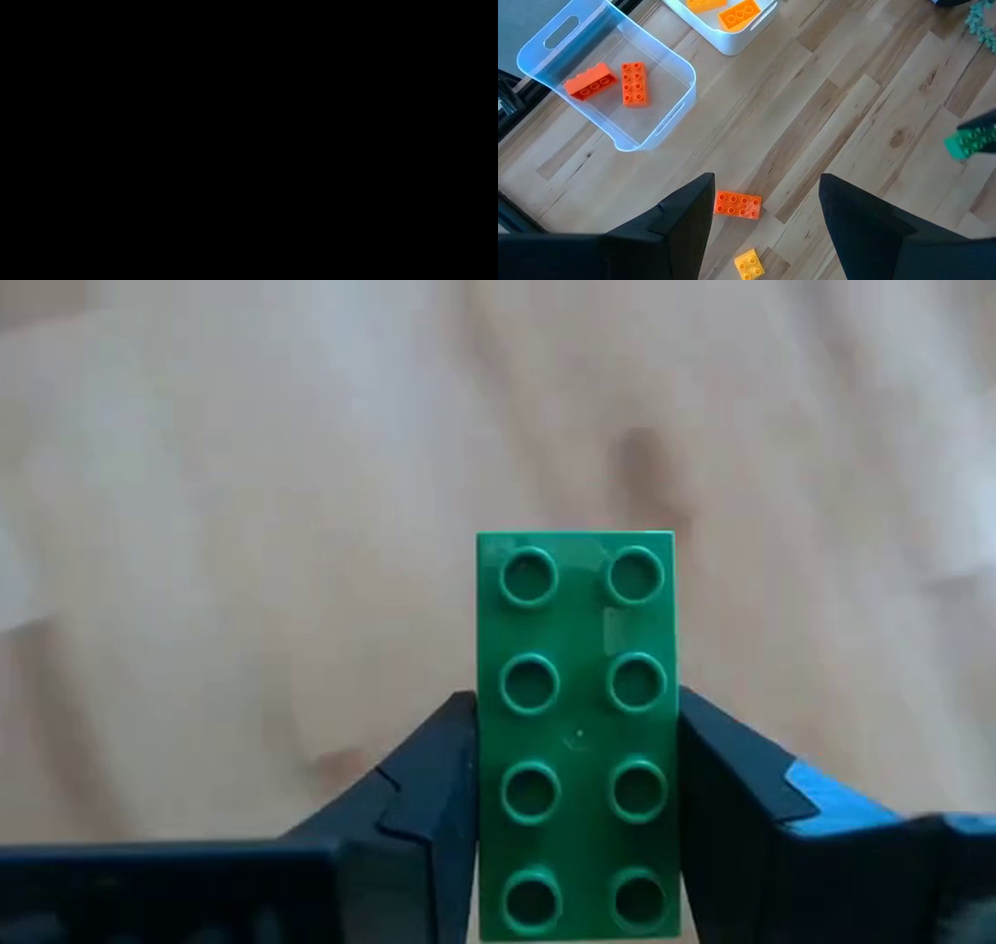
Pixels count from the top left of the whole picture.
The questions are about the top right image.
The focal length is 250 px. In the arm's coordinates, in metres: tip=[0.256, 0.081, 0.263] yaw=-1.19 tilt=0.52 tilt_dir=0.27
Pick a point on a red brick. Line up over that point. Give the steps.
Red brick: at (737, 204)
Where the gripper would land: (745, 186)
Error right in the picture ≈ -0.013 m
Error up in the picture ≈ -0.024 m
Picture right, in the arm's axes = (cos(yaw), sin(yaw)) = (cos(-1.19), sin(-1.19)) = (0.372, -0.928)
Picture up, in the arm's axes = (-sin(yaw), cos(yaw)) = (0.928, 0.372)
Move = error right × picture right + error up × picture up = -0.013 × (0.372, -0.928) + (-0.024) × (0.928, 0.372) = (-0.027, 0.003) m
Target = tip + move = (0.256, 0.081) + (-0.027, 0.003) = (0.229, 0.084) m
Length of the move = √((-0.027)² + 0.003²) = 0.027 m
Lined up before the move (within 0.02 m)? 0.027 ≥ 0.02, so no
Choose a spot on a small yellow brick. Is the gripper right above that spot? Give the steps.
Small yellow brick: at (749, 264)
Where the gripper would land: (745, 186)
Error right in the picture ≈ 0.003 m
Error up in the picture ≈ -0.107 m
Picture right, in the arm's axes = (cos(yaw), sin(yaw)) = (cos(-1.19), sin(-1.19)) = (0.372, -0.928)
Picture up, in the arm's axes = (-sin(yaw), cos(yaw)) = (0.928, 0.372)
Move = error right × picture right + error up × picture up = 0.003 × (0.372, -0.928) + (-0.107) × (0.928, 0.372) = (-0.098, -0.043) m
Target = tip + move = (0.256, 0.081) + (-0.098, -0.043) = (0.158, 0.038) m
Length of the move = √((-0.098)² + (-0.043)²) = 0.107 m
Lined up (within 0.02 m)? 0.107 ≥ 0.02, so no
